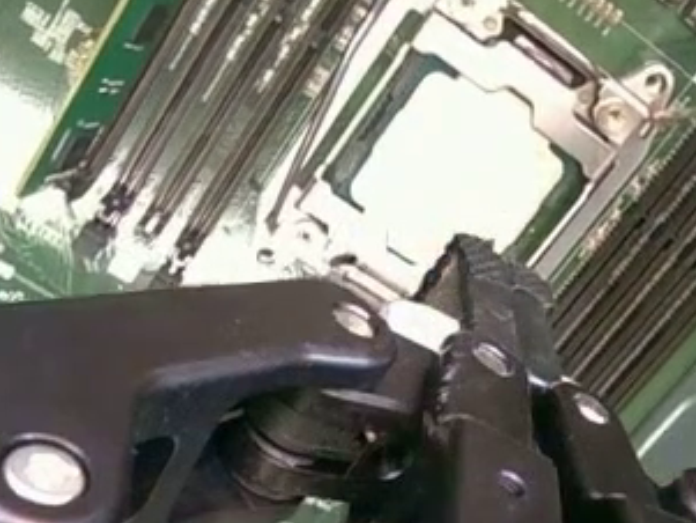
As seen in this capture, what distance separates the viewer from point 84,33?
9.05 inches

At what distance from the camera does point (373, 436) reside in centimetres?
11.1

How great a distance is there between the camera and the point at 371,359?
110mm

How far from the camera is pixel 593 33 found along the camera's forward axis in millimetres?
227

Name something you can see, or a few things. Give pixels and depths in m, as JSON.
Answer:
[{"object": "chip", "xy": [458, 174], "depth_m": 0.232}]

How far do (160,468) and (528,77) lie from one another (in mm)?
160

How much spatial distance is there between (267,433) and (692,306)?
0.581 feet

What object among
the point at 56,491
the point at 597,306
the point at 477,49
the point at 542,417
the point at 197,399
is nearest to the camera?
the point at 56,491

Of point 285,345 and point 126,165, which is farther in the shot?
point 126,165

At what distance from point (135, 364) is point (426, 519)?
3.1 centimetres

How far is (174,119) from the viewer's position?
0.233m

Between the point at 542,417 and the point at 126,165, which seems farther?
the point at 126,165

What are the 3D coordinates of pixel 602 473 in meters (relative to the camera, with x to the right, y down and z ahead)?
(0.031, 0.026, 0.109)

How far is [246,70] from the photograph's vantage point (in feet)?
0.753

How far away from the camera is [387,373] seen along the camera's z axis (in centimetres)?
11.5

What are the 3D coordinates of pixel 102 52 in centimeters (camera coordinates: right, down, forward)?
(-5.0, -4.3, 19.9)

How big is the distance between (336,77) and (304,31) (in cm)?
1.3

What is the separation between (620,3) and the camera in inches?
8.83
